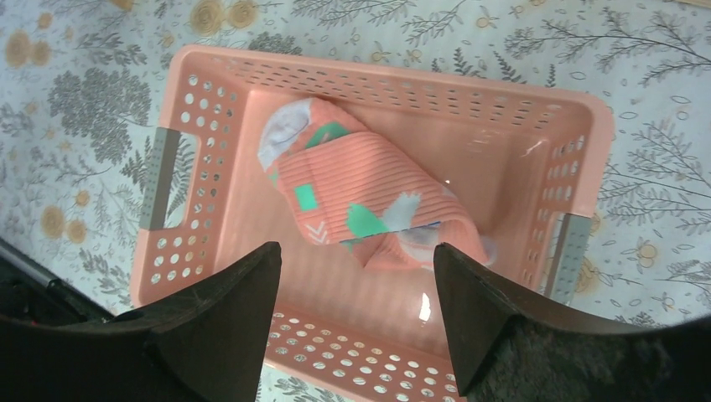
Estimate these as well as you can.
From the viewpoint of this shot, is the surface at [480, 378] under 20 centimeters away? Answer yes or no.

Yes

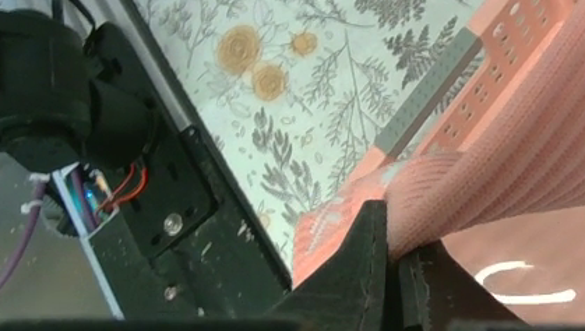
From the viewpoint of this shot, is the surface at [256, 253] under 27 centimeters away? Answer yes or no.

No

